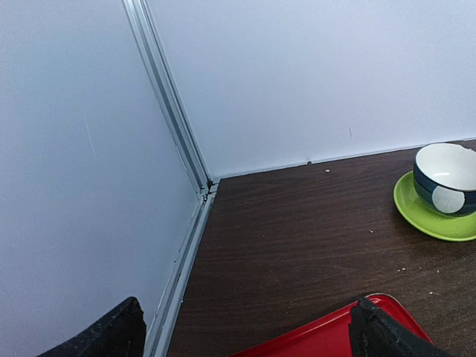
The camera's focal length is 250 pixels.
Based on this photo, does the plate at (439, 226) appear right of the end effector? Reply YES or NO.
YES.

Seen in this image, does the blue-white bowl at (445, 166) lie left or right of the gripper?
Right.

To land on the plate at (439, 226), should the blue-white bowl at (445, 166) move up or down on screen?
Down.

